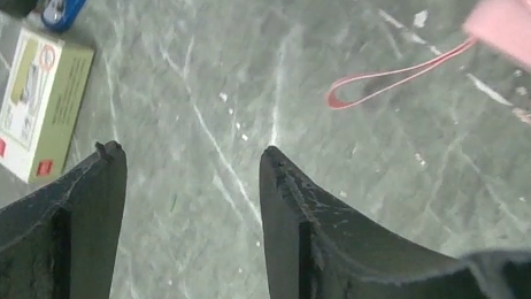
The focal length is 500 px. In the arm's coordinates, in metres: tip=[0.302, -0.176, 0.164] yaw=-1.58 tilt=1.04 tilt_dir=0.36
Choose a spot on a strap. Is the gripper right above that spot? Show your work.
Strap: pixel (431, 63)
Spot straight below the gripper: (348, 139)
Offset right in the picture ≈ 0.045 m
Offset up in the picture ≈ 0.041 m
Picture right, in the arm's axes = (cos(yaw), sin(yaw)) = (cos(-1.58), sin(-1.58)) = (-0.009, -1.000)
Picture up, in the arm's axes = (-sin(yaw), cos(yaw)) = (1.000, -0.009)
Move = offset right × picture right + offset up × picture up = 0.045 × (-0.009, -1.000) + 0.041 × (1.000, -0.009) = (0.041, -0.045) m
Goal = tip + move = (0.302, -0.176) + (0.041, -0.045) = (0.343, -0.221) m
Distance to move = √(0.041² + (-0.045)²) = 0.061 m
Lined up (within 0.02 m)? 0.061 ≥ 0.02, so no
